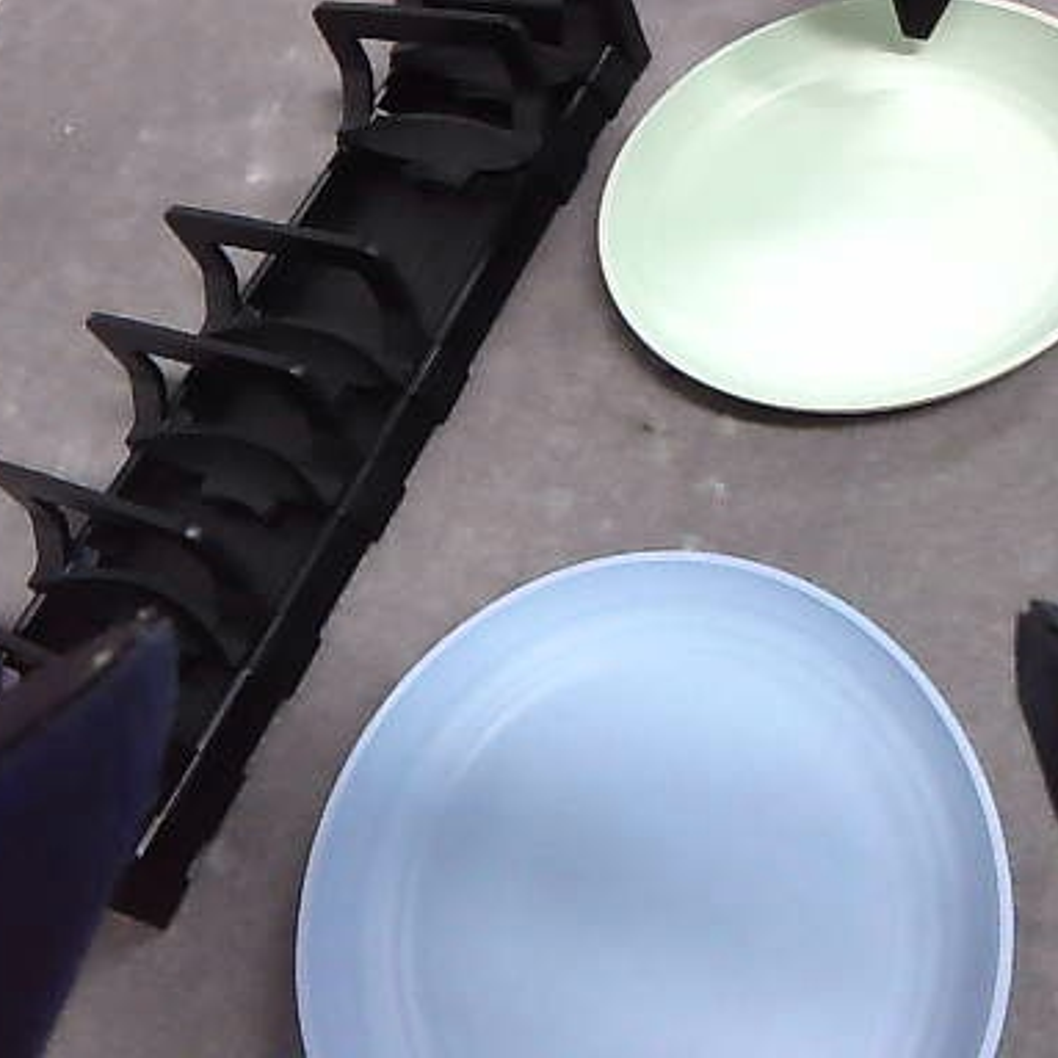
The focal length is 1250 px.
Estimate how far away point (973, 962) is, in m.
0.32
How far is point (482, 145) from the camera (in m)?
0.53
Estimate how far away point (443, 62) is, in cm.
56.2
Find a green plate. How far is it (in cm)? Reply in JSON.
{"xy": [882, 205], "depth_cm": 47.5}
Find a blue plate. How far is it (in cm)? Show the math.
Location: (664, 808)
Opposite edges: (327, 805), (993, 805)
Apparent size = 993 - 327 = 666 px
Actual size ≈ 19.3 cm
Distance = focal length · actual size / apparent size = 1250 · 19.3 / 666 = 36.2 cm
